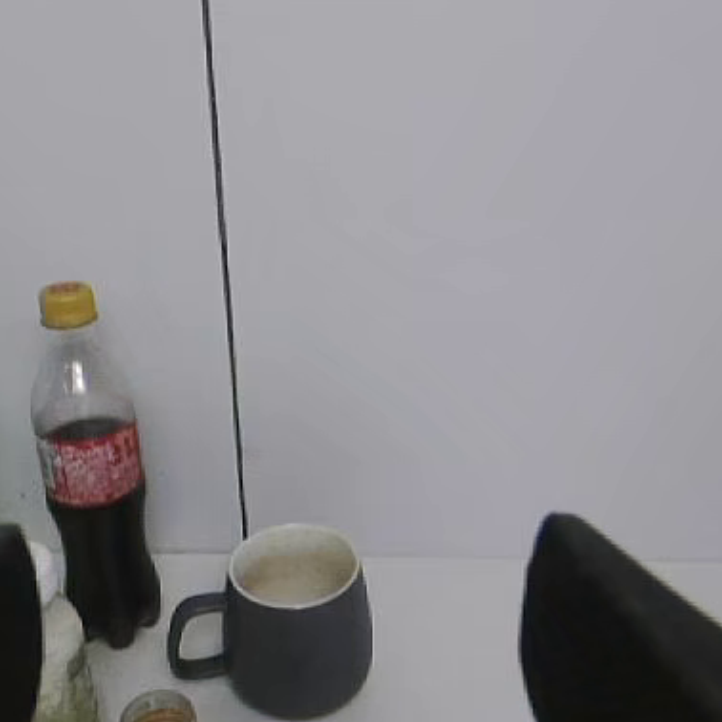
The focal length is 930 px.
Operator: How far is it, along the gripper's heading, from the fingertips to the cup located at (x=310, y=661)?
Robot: The cup located at (x=310, y=661) is 30.8 cm ahead.
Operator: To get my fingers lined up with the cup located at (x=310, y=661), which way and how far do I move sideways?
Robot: Something like 1.8 cm right.
